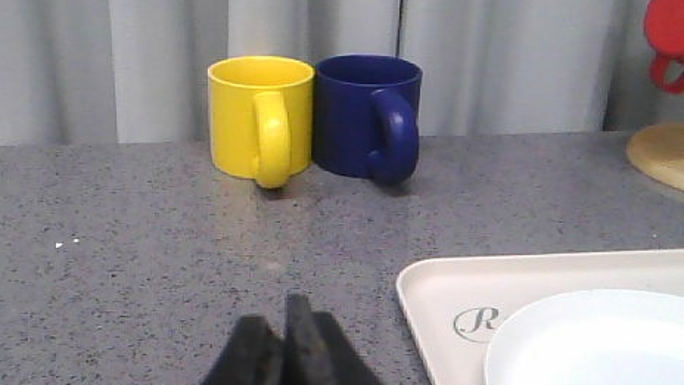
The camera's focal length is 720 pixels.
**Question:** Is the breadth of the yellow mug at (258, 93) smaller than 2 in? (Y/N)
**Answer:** N.

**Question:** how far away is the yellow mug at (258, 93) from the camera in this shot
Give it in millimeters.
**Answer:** Around 565 mm.

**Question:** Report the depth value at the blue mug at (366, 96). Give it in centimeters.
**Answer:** Around 56.8 cm.

